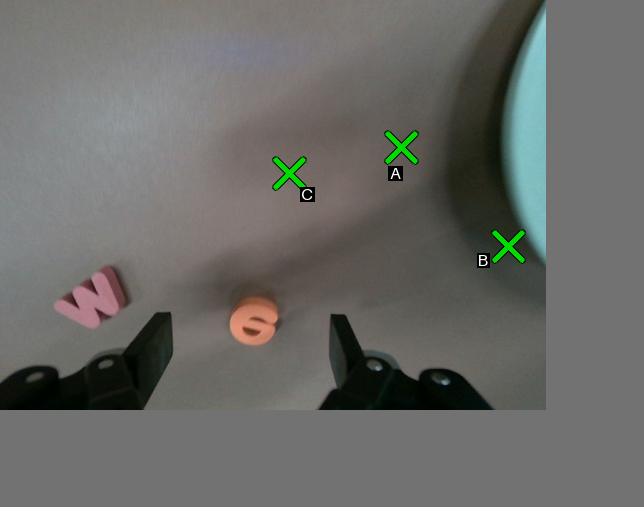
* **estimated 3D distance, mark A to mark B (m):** 0.080
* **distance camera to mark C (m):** 0.167
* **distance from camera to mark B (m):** 0.173
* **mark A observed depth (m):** 0.163
